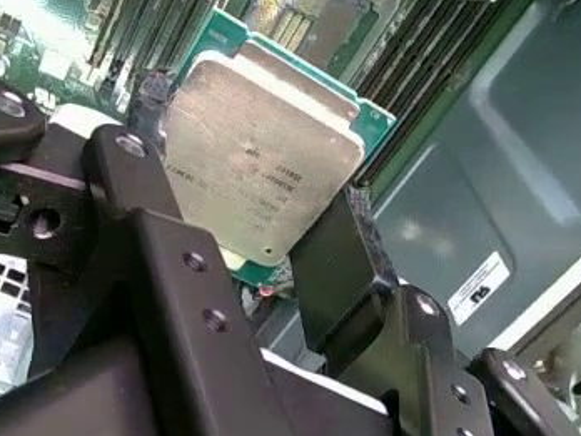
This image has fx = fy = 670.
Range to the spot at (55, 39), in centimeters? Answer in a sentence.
Along the camera's viewing axis, the spot at (55, 39) is 31.3cm out.
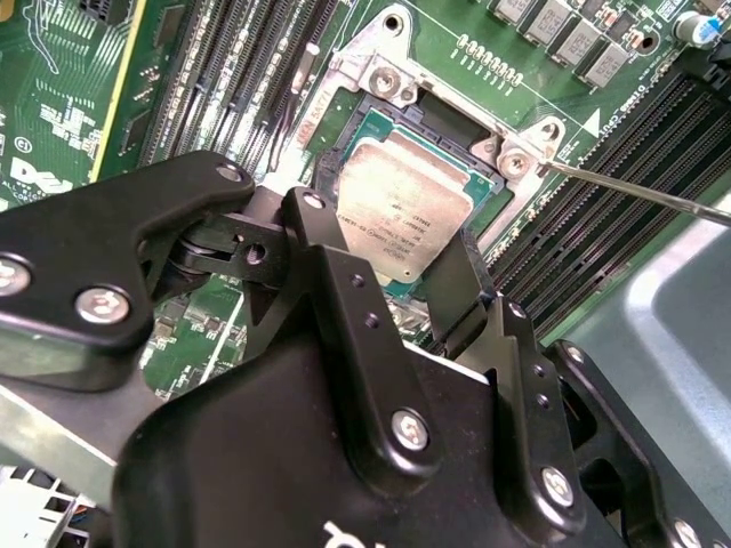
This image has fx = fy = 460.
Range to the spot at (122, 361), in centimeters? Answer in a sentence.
Along the camera's viewing axis, the spot at (122, 361) is 6.1cm out.
